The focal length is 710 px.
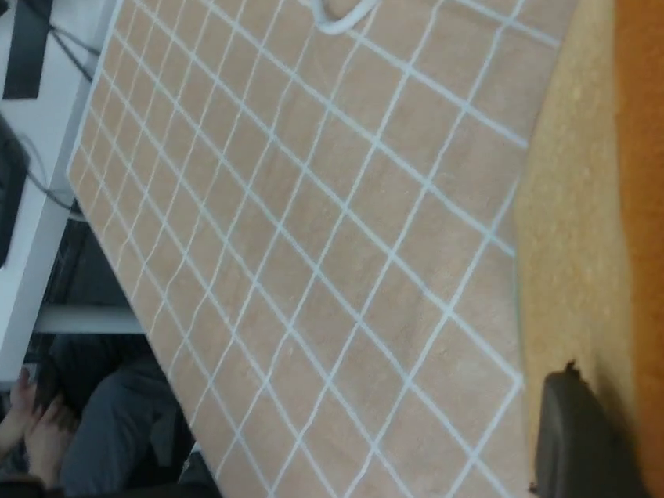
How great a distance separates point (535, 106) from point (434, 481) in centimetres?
17.3

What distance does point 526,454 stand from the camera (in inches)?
11.19

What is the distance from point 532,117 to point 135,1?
501 millimetres

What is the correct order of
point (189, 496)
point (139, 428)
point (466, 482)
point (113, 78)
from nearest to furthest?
point (466, 482), point (189, 496), point (113, 78), point (139, 428)

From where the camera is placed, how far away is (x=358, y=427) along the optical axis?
36.8 centimetres

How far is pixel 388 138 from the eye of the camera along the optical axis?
1.227 feet

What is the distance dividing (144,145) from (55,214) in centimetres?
23.6

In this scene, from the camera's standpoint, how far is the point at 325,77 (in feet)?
1.404

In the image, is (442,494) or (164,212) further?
(164,212)

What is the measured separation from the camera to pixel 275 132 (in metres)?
0.465

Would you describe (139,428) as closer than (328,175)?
No

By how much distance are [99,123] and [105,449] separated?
549 mm

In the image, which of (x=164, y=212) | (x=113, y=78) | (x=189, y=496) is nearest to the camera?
(x=189, y=496)

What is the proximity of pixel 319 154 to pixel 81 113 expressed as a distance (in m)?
0.461

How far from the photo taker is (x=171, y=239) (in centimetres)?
56.1

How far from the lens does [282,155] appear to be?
0.454m

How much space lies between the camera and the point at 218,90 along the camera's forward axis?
53.4cm

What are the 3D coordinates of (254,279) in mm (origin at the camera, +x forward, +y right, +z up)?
(460, -50, -20)

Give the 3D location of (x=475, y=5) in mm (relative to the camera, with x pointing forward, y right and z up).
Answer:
(337, 68, 116)

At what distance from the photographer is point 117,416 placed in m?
1.060

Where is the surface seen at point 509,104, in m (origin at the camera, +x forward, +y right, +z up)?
(0.313, 0.079, 0.064)

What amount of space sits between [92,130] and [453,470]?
56.4 cm

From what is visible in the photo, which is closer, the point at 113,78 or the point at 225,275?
the point at 225,275
